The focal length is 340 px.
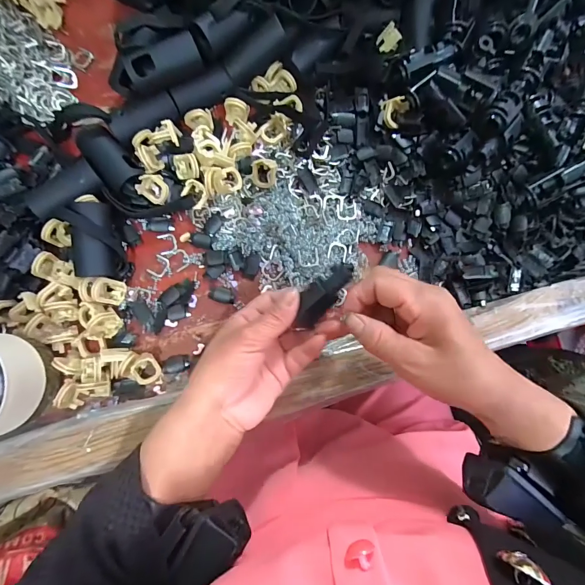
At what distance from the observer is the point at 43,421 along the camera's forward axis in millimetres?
285

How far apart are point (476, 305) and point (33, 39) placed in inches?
19.16

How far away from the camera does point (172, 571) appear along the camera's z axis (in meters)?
0.205

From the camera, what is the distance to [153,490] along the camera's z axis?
20.6cm

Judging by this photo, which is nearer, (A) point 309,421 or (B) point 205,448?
(B) point 205,448

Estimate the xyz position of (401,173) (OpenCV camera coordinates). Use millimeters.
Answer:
(105, -115, 326)

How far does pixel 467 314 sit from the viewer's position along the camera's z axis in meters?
0.319

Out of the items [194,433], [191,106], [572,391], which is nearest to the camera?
[194,433]

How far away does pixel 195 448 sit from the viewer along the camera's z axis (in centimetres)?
21.7

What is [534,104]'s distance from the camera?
306 mm

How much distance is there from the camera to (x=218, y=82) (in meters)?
0.310

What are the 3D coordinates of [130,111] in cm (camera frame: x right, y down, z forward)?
(-14.3, -15.9, 29.9)

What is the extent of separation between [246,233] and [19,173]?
8.02 inches

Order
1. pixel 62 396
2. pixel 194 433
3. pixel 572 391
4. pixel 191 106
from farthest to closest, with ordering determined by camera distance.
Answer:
pixel 572 391
pixel 191 106
pixel 62 396
pixel 194 433

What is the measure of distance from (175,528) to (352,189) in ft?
0.991

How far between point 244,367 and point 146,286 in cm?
14.2

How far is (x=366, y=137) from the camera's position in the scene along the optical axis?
325mm

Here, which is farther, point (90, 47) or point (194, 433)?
point (90, 47)

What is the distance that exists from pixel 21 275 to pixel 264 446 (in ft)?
0.880

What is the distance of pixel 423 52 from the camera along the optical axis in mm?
302

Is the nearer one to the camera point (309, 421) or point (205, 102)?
point (205, 102)

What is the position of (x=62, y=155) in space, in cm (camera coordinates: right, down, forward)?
(-21.3, -12.7, 31.4)

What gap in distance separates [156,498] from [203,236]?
0.208 m
